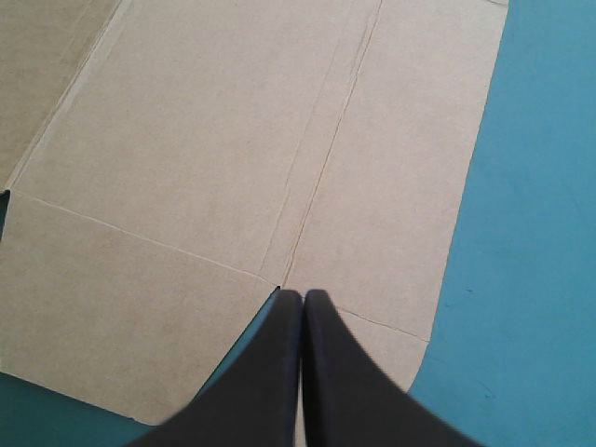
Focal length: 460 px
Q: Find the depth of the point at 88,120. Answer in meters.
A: 0.319 meters
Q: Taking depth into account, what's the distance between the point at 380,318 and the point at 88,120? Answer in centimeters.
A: 23.7 centimeters
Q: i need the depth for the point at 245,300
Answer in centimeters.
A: 29.0 centimeters
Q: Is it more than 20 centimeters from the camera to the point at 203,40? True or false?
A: True
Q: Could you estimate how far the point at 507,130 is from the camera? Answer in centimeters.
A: 34.3 centimeters
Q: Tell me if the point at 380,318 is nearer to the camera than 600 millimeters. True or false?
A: True
